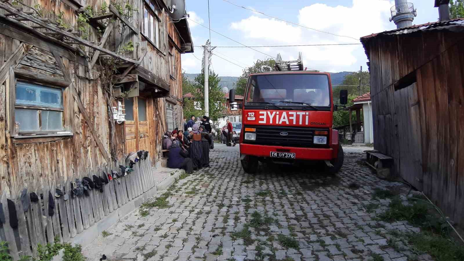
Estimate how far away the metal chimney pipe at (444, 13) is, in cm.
665.6
